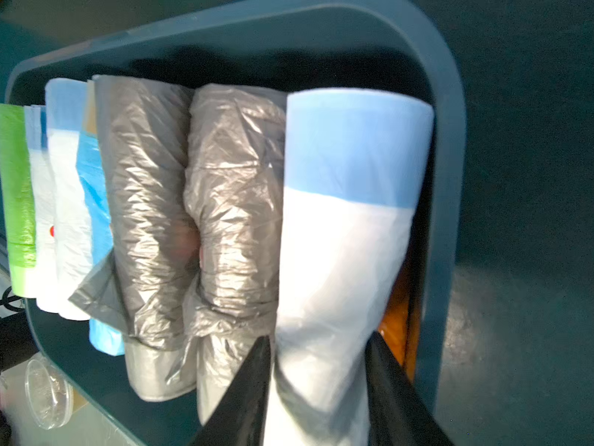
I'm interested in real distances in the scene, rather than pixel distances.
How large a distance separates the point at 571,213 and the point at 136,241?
208 mm

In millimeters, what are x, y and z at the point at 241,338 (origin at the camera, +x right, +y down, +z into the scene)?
(-23, 45, 109)

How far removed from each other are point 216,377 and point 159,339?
1.36 inches

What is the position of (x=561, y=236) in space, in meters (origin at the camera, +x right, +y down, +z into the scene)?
(0.132, 0.007, 0.120)

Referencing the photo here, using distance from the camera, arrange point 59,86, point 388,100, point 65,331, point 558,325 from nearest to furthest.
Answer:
point 388,100
point 558,325
point 59,86
point 65,331

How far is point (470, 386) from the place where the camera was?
5.86 inches

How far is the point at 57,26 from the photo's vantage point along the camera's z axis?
0.30 metres

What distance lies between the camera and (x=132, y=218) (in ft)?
0.38

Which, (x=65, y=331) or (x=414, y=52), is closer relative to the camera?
(x=414, y=52)

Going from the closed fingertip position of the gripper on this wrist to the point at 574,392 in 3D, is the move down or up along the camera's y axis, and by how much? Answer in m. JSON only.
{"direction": "down", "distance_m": 0.034}

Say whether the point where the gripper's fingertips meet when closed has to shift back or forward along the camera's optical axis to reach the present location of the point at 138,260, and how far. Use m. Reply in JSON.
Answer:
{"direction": "forward", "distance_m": 0.023}

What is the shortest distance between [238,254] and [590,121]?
169 millimetres

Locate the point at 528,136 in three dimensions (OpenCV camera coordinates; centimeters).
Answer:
(11.7, -4.0, 12.0)

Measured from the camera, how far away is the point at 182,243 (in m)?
0.12

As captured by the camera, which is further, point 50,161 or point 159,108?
point 50,161

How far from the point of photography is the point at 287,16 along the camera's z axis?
0.309ft

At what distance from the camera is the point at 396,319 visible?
4.86 inches

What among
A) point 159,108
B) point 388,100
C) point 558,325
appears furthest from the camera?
point 558,325

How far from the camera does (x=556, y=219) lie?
12.0 centimetres

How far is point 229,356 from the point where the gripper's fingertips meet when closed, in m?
0.04

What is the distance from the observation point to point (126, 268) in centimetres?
12.2

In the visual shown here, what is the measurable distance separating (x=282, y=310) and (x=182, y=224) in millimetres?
64

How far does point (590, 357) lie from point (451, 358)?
6.2 centimetres

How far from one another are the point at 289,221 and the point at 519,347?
0.15 m

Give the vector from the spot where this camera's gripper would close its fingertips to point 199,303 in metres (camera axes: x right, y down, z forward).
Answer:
(-0.050, -0.015, 0.015)

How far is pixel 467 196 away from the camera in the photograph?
13.6cm

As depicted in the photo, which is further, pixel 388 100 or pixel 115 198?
pixel 115 198
